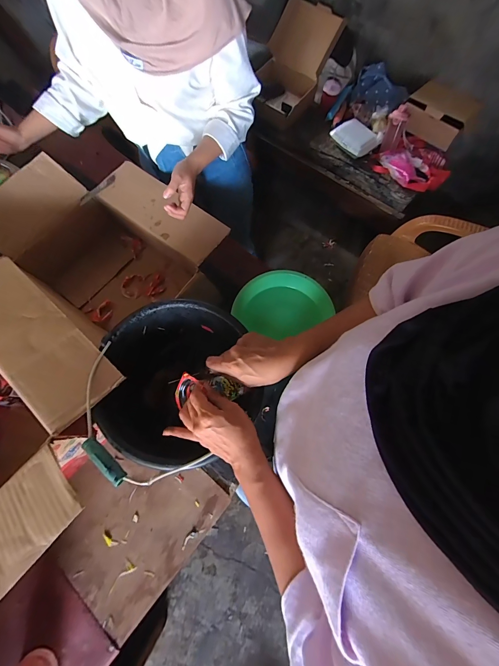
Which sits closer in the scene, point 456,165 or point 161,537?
point 161,537

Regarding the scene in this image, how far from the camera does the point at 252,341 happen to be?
474 millimetres

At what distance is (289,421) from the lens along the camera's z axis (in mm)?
397

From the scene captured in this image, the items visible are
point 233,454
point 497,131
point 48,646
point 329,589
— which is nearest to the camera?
point 329,589

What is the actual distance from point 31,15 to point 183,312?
1.533m

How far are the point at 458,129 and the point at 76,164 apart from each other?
144.0 centimetres

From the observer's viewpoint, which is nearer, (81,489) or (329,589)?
(329,589)

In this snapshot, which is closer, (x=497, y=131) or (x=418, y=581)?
(x=418, y=581)

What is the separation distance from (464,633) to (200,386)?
36.0 cm

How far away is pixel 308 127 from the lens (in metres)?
1.328

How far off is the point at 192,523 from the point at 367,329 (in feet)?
1.874

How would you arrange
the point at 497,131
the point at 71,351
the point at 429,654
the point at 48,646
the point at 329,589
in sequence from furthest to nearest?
the point at 497,131
the point at 48,646
the point at 71,351
the point at 329,589
the point at 429,654

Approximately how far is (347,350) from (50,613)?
0.766 meters

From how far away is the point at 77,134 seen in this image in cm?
75.2

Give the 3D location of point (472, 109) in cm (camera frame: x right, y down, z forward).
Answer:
(98.3, -98.4, 120.0)

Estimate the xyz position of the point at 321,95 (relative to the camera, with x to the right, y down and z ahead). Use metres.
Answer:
(0.337, -1.102, 1.303)

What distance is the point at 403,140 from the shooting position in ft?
4.192

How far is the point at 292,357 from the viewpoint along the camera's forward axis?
0.457 meters

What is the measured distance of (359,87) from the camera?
1.303 metres

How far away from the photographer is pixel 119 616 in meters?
0.639

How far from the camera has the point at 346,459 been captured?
260mm

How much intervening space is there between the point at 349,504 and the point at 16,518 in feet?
1.389

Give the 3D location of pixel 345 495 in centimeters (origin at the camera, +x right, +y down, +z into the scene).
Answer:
(7.6, 12.4, 24.7)
